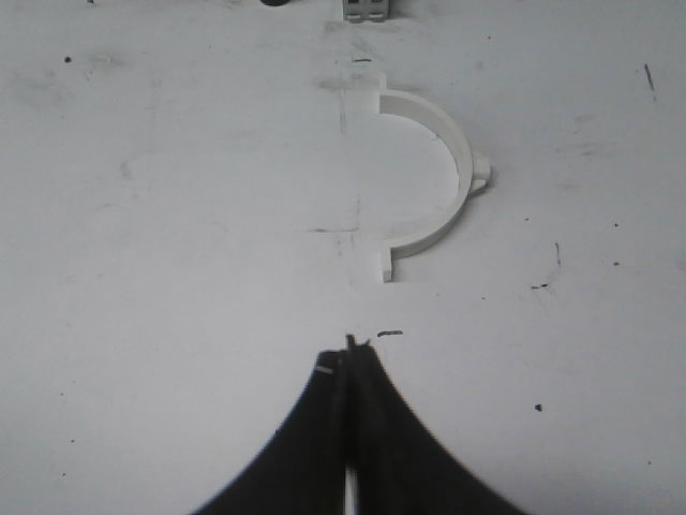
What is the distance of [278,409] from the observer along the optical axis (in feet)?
1.013

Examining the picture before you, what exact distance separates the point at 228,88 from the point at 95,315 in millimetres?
190

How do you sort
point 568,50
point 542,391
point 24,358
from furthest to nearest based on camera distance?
point 568,50 > point 24,358 > point 542,391

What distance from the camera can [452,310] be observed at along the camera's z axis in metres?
0.326

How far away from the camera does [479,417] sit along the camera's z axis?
30.1 centimetres

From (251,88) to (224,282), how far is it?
15.6 centimetres

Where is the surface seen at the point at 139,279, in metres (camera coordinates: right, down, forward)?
(-0.130, 0.022, 0.345)

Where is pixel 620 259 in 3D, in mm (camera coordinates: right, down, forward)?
(176, 9, 333)

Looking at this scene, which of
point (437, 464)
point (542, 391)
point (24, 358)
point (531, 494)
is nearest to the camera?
point (437, 464)

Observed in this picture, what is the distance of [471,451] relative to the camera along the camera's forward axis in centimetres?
29.5

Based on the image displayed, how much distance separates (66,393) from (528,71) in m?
0.381

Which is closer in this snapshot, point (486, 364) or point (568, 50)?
point (486, 364)

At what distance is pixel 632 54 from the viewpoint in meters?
0.396

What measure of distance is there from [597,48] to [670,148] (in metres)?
0.095

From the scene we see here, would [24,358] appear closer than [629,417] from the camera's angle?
No

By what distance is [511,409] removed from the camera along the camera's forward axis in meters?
0.302

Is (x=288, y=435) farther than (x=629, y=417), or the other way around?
(x=629, y=417)

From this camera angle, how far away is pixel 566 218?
0.346 meters

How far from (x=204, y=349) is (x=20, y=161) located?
202 mm

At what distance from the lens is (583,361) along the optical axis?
31.1 cm

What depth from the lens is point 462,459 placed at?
293mm

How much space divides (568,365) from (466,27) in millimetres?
264

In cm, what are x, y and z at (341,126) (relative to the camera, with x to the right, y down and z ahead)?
(0.1, -8.7, 38.5)
